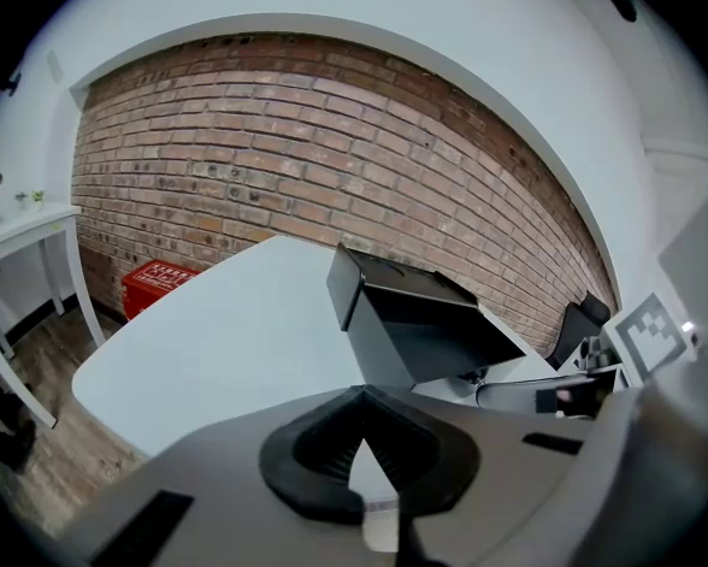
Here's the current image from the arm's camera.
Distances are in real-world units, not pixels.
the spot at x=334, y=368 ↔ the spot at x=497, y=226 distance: 80.2 cm
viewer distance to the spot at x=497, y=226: 60.0 cm
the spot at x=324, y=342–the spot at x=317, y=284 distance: 14.9 cm
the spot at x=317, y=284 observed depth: 32.8 cm
